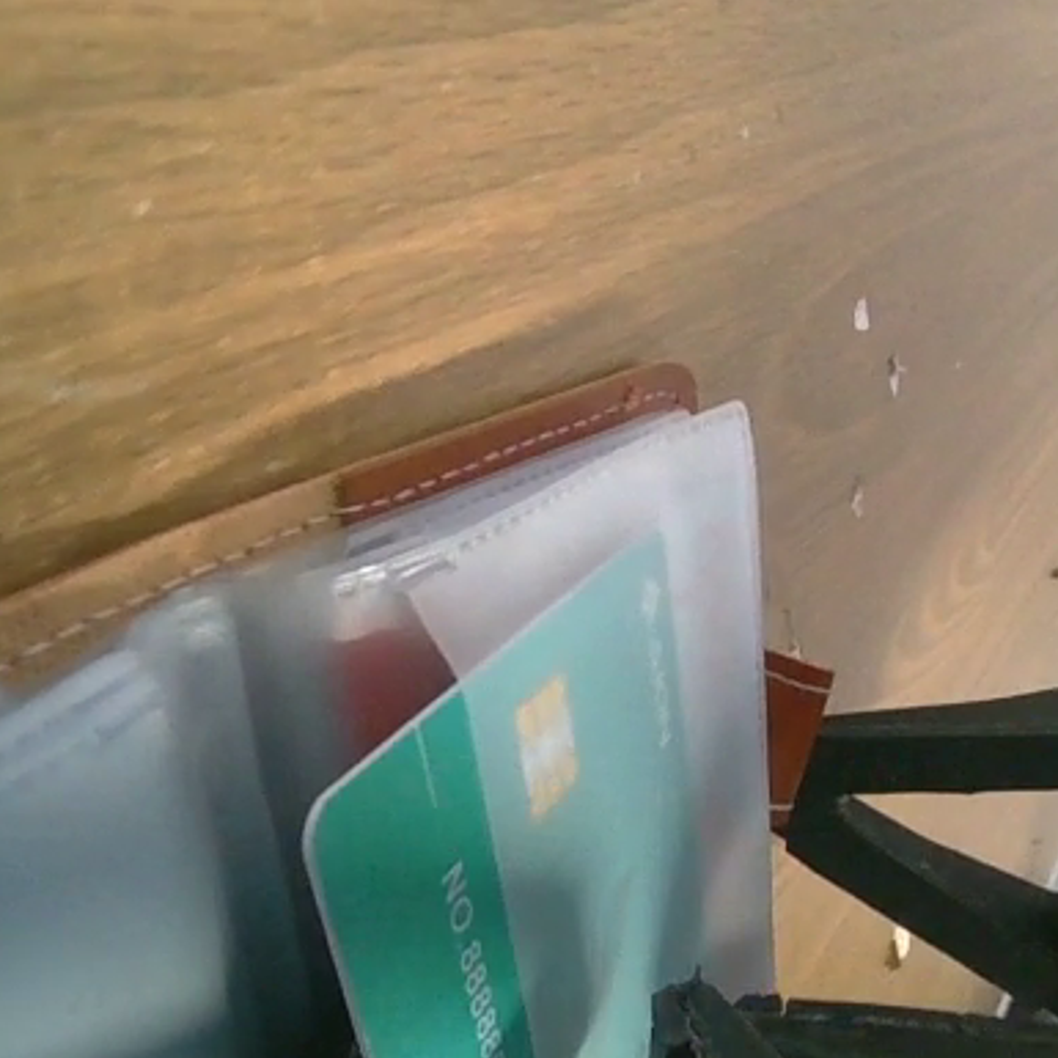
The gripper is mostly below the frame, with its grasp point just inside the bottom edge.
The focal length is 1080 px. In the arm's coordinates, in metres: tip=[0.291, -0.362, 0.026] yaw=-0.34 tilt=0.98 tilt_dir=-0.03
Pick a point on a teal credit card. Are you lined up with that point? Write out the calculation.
Teal credit card: at (504, 861)
Going straight down, the gripper lands at: (529, 1052)
Gap right in the picture ≈ -0.006 m
Gap up in the picture ≈ 0.020 m
Picture right, in the arm's axes = (cos(yaw), sin(yaw)) = (cos(-0.34), sin(-0.34)) = (0.943, -0.333)
Picture up, in the arm's axes = (-sin(yaw), cos(yaw)) = (0.333, 0.943)
Move = gap right × picture right + gap up × picture up = -0.006 × (0.943, -0.333) + 0.020 × (0.333, 0.943) = (0.001, 0.021) m
New position = tip + move = (0.291, -0.362) + (0.001, 0.021) = (0.292, -0.341) m
Length of the move = √(0.001² + 0.021²) = 0.021 m
Lined up (within 0.02 m)? 0.021 ≥ 0.02, so no
